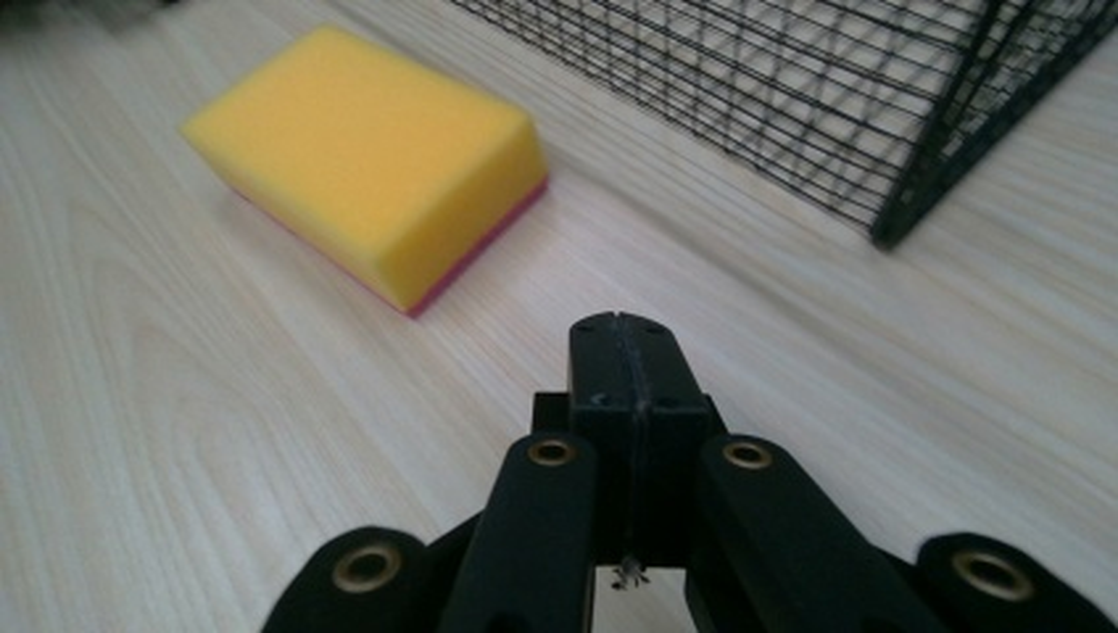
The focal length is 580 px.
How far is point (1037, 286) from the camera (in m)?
0.154
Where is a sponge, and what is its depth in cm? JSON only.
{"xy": [386, 159], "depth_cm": 17.4}
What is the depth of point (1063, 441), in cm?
13.3
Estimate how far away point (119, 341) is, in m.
0.191
